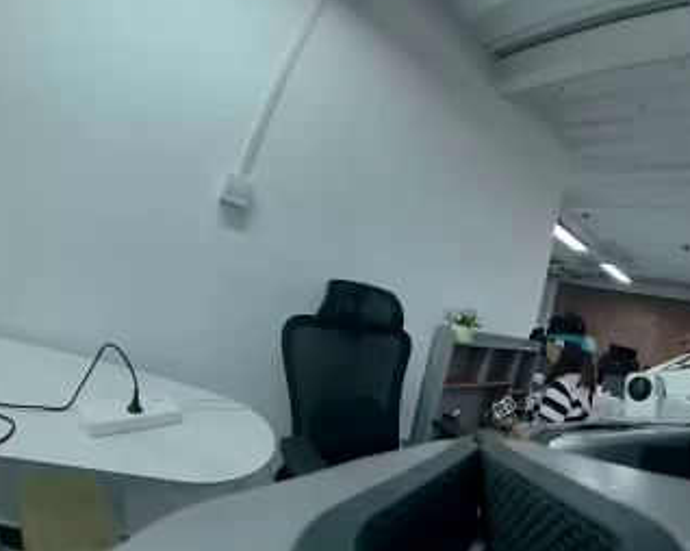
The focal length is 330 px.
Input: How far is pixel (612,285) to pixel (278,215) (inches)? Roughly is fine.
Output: Looks like 175 inches.
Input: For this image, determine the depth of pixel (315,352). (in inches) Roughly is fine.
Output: It's roughly 46 inches from the lens.
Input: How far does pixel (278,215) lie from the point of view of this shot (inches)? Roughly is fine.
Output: The camera is 48 inches from pixel (278,215).
